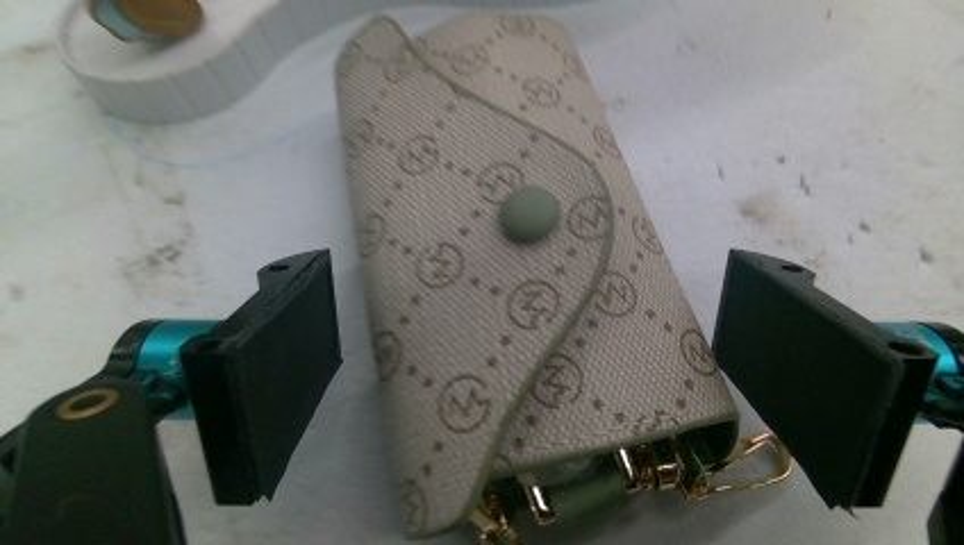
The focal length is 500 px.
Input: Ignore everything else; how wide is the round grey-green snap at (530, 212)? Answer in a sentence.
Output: I'd estimate 1.0 cm.
